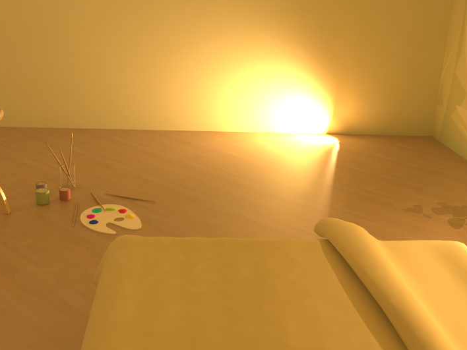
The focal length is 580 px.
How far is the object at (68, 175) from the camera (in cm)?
347.3
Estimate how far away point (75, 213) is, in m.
3.12
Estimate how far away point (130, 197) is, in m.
3.36
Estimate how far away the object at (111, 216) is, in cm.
308.3
